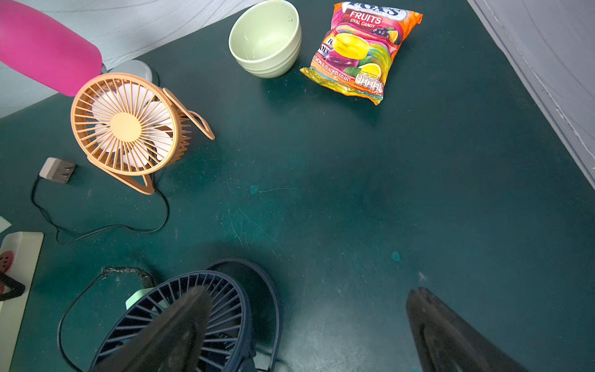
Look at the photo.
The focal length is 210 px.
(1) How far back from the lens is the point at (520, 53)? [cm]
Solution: roughly 31.6 cm
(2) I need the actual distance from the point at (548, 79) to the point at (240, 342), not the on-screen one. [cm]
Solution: roughly 49.7 cm
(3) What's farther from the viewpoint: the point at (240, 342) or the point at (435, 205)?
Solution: the point at (435, 205)
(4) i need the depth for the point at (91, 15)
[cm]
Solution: roughly 43.3 cm
